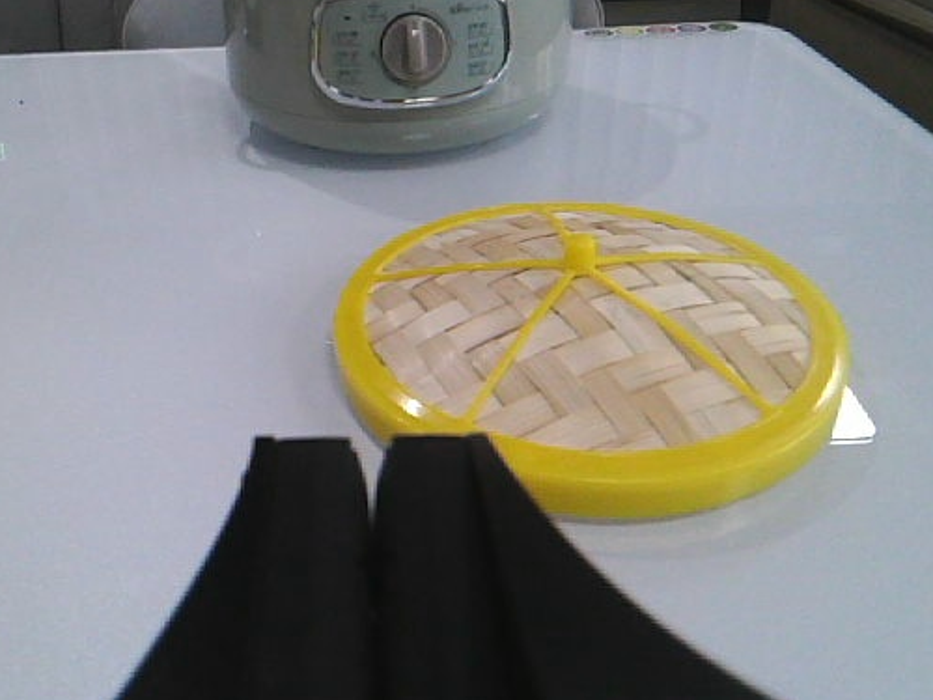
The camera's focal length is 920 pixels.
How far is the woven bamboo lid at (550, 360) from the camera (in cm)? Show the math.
True size ≈ 20.5 cm
Edge pixels: (340, 360), (848, 360)
Size in pixels = 848 − 340 = 508 px
Distance = focal length × true size / size in pixels = 920 × 20.5 / 508 = 37.1 cm
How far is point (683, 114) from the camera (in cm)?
66.7
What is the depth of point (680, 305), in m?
0.385
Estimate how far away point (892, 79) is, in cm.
128.4
